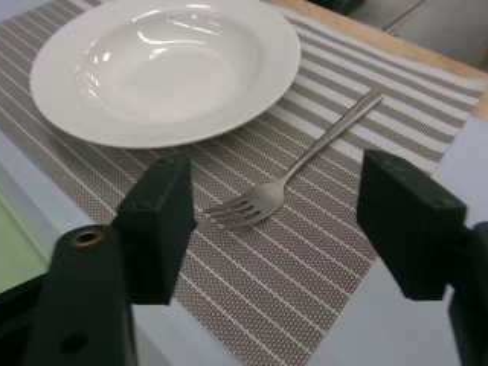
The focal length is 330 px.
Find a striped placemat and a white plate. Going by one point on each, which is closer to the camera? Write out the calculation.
Striped placemat: pixel (272, 275), depth ≈ 19.4 cm
White plate: pixel (159, 72), depth ≈ 29.5 cm
Comparison: 19.4 < 29.5
Answer: striped placemat
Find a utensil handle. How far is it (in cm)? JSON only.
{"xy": [371, 99], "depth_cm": 27.9}
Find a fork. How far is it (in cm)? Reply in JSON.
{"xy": [253, 206], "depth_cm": 22.0}
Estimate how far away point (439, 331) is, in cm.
17.5
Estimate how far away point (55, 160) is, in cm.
24.6
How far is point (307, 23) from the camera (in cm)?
35.3
